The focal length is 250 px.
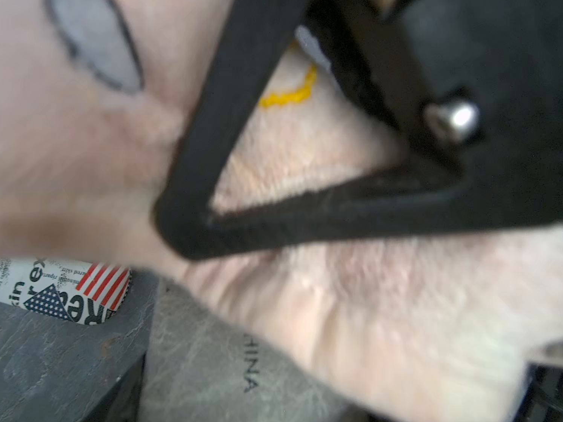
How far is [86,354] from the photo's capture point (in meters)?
0.202

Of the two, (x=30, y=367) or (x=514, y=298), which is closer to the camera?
(x=514, y=298)

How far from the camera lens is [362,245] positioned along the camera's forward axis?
59 mm

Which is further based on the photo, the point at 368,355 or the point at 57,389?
the point at 57,389

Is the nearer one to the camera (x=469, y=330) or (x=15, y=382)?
(x=469, y=330)

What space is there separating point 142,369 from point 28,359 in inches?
8.54

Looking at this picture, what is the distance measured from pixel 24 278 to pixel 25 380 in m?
0.080

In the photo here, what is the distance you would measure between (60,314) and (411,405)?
25.2cm

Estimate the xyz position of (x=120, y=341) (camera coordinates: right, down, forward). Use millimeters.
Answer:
(-143, 108, 210)

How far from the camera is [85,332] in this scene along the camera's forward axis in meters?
0.208

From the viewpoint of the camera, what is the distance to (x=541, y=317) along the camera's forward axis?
0.175ft

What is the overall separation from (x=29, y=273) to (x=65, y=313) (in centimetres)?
4.6

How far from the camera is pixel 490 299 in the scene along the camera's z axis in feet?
0.175

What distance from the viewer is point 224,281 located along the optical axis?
6.1cm

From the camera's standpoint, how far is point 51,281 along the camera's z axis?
0.191 metres

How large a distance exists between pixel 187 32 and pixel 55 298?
24.3 cm

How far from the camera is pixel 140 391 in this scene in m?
0.077

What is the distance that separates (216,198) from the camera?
5.9cm

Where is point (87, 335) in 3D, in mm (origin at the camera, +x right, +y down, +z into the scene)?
(-174, 104, 207)

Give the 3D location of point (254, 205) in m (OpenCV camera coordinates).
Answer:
(-0.007, -0.001, 0.059)

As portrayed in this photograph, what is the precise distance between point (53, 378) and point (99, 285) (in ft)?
0.270
